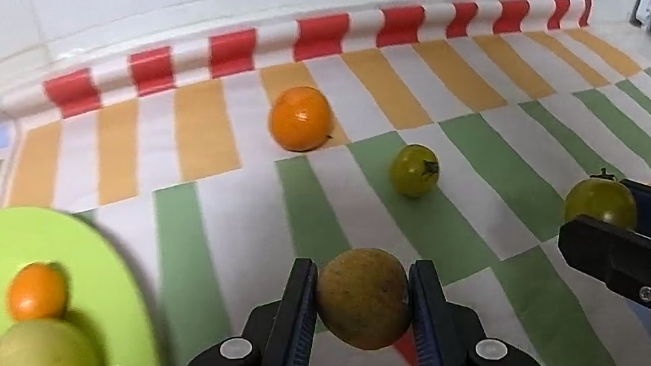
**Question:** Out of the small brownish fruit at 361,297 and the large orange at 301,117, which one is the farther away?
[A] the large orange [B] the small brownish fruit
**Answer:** [A]

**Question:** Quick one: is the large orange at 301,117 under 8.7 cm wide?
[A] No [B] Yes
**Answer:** [B]

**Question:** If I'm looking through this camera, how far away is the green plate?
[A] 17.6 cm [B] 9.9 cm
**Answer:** [A]

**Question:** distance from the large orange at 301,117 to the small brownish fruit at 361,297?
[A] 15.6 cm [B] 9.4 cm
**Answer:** [A]

